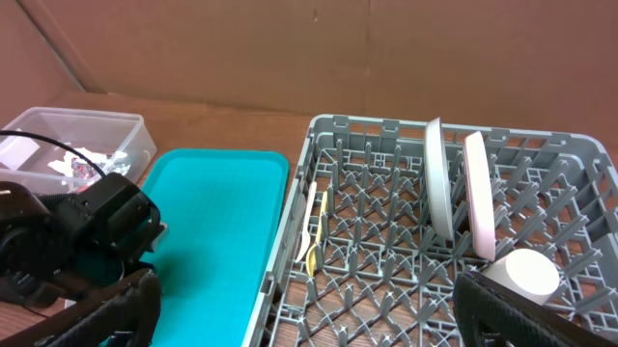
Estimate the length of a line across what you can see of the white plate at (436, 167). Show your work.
Physical size ≈ 15.8 cm
Opposite edges: (429, 123), (445, 238)
Apparent size = √((445 - 429)² + (238 - 123)²) = 116 px
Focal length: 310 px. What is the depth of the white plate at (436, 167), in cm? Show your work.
Distance from the camera = focal length · physical size / apparent size = 310 · 15.8 / 116 = 42.2 cm
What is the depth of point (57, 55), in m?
0.88
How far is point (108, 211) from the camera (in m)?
0.34
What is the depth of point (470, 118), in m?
0.65
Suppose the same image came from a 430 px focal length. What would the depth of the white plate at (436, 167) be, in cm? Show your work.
Distance from the camera = focal length · physical size / apparent size = 430 · 15.8 / 116 = 58.6 cm
